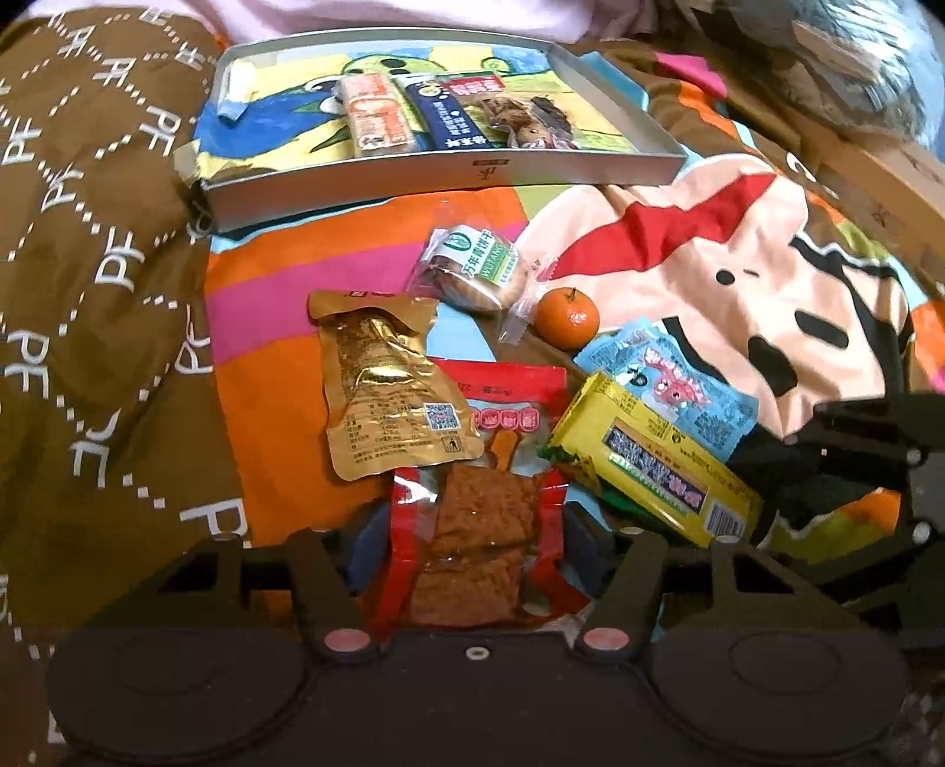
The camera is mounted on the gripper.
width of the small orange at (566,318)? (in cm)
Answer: Maybe 3.5 centimeters.
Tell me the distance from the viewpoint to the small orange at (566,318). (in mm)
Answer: The small orange at (566,318) sits about 226 millimeters away.
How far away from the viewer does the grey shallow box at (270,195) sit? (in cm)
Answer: The grey shallow box at (270,195) sits about 20.2 centimeters away.
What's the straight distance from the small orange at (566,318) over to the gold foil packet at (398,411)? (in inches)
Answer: That's roughly 4.1 inches.
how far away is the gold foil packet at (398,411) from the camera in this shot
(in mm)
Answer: Depth: 176 millimeters.
